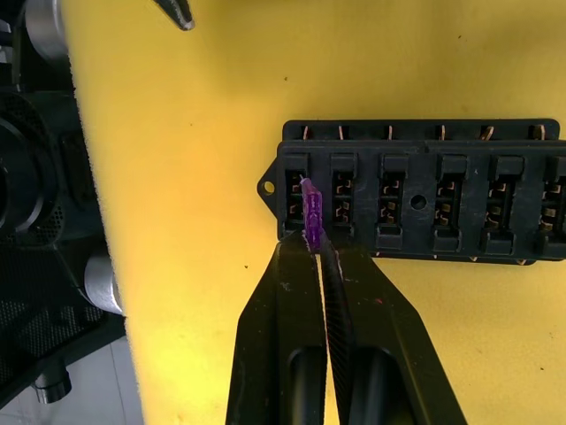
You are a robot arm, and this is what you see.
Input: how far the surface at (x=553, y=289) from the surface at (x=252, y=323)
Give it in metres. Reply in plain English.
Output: The segment joining the surface at (x=553, y=289) and the surface at (x=252, y=323) has a length of 0.108 meters.
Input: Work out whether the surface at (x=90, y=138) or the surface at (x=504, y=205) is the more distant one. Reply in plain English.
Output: Between the surface at (x=90, y=138) and the surface at (x=504, y=205), the greater distance from the camera belongs to the surface at (x=90, y=138).
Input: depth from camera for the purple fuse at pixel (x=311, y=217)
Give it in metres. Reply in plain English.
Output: The purple fuse at pixel (x=311, y=217) sits 0.097 meters from the camera.
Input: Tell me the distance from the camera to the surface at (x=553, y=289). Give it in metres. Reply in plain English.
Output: In this image, the depth of the surface at (x=553, y=289) is roughly 0.113 meters.
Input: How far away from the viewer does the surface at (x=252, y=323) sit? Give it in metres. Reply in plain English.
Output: The camera sees the surface at (x=252, y=323) at a depth of 0.064 meters.
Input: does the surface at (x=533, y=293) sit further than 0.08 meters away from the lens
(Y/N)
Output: Y.
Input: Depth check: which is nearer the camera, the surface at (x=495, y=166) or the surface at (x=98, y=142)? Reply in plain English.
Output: When the surface at (x=495, y=166) and the surface at (x=98, y=142) are compared by distance to the camera, the closer is the surface at (x=495, y=166).
